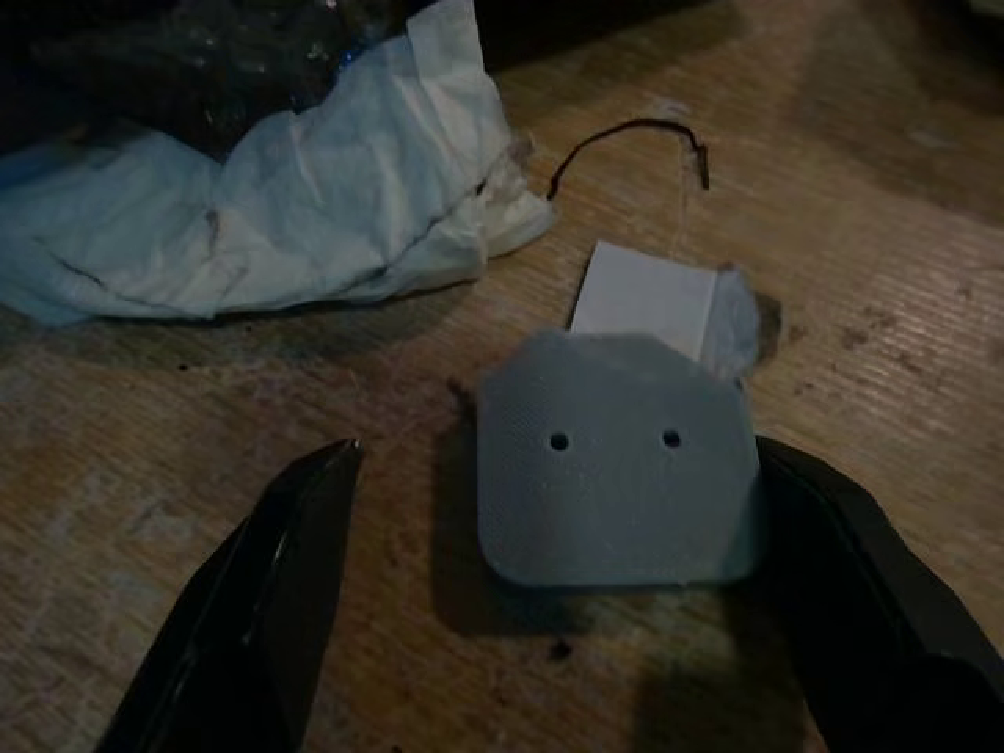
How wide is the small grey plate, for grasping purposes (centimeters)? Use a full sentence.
In reality, the small grey plate is 4.2 centimetres wide.

